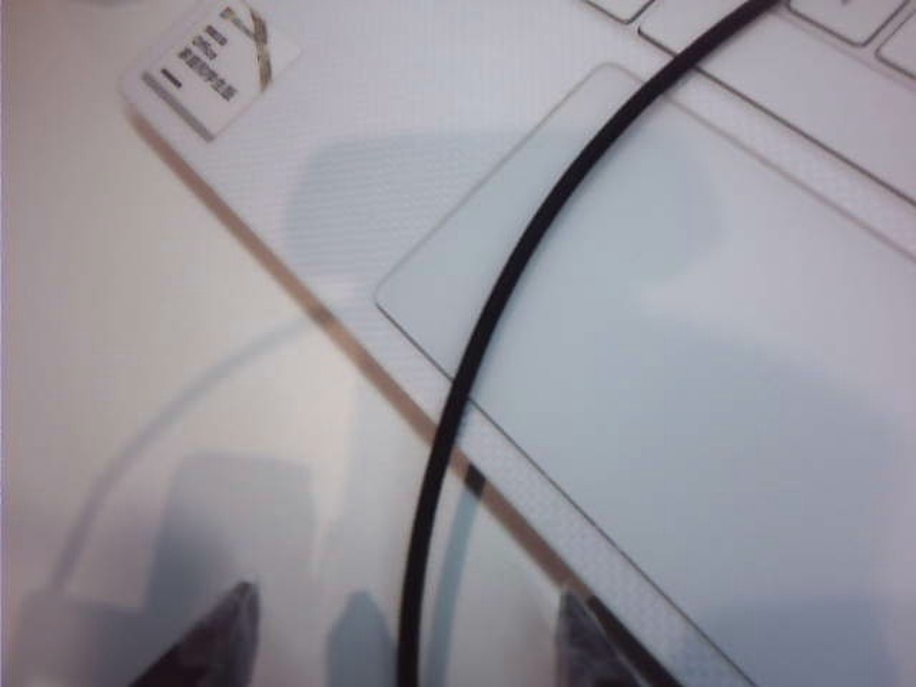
Question: The laptop at pixel x=692, y=414: left or right of the hand? Use a full sentence.
Answer: With respect to the fingers, the laptop at pixel x=692, y=414 is located on the right.

Question: How much farther forward along the tool axis is the laptop at pixel x=692, y=414 than the fingertips? Use a full sentence.
Answer: Counting only the direction the gripper points, the laptop at pixel x=692, y=414 is ahead of the jaw tips by 2.5 cm.

Question: Is the laptop at pixel x=692, y=414 higher or lower than the gripper's aim point in the wrist camera, and by what distance? Use a full sentence.
Answer: The vertical component of the laptop at pixel x=692, y=414's offset from the gripper axis, in the wrist image, is 1.4 cm up.

